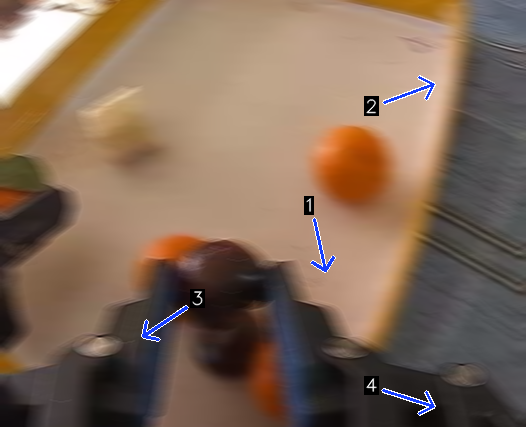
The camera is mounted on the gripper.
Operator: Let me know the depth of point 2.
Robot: Approximately 220 millimeters
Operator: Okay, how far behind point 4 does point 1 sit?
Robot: Approximately 107 millimeters
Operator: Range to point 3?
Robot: Approximately 86 millimeters
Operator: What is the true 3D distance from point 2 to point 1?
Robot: Approximately 137 millimeters
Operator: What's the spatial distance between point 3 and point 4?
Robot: Approximately 65 millimeters
